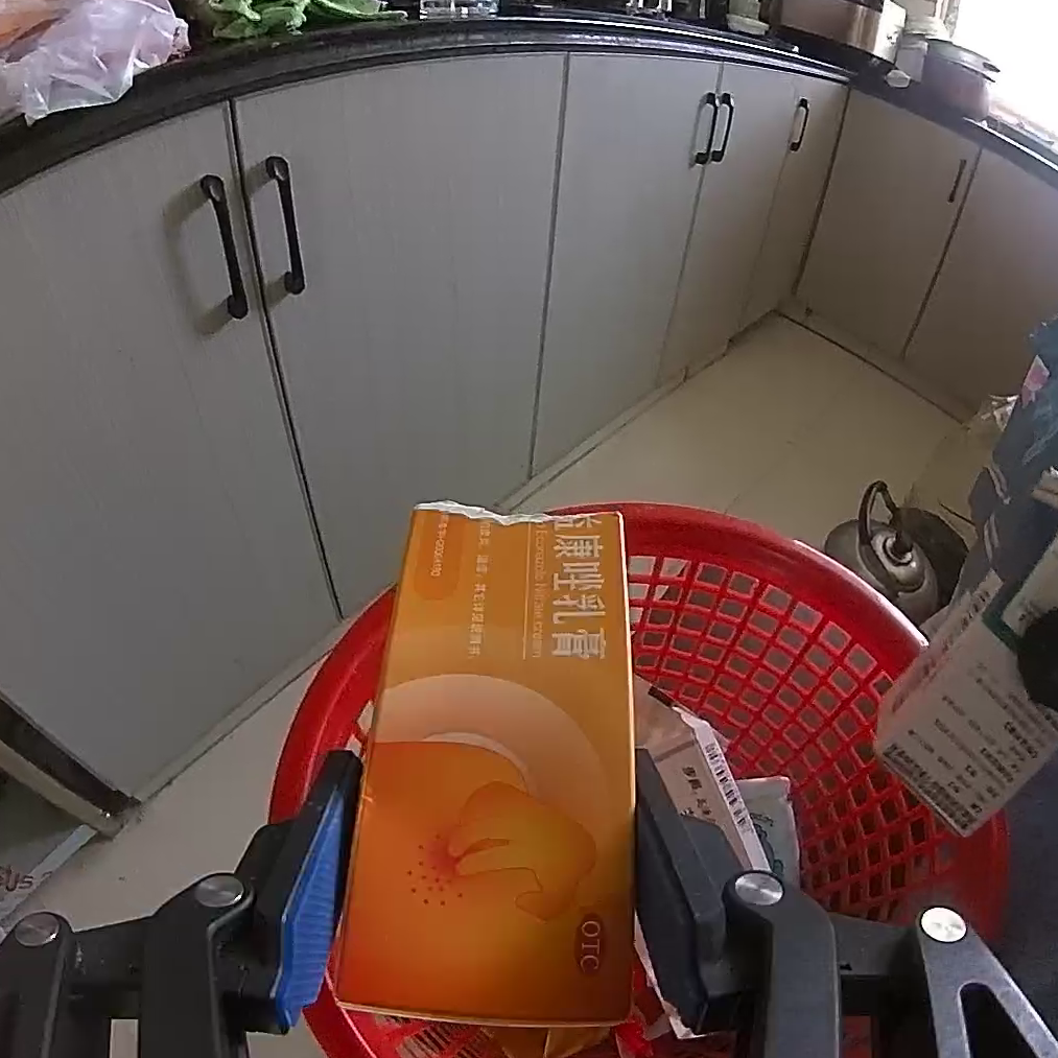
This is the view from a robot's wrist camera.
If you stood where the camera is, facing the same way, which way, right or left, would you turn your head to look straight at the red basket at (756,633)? right
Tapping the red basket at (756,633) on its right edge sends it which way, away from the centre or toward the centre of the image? toward the centre
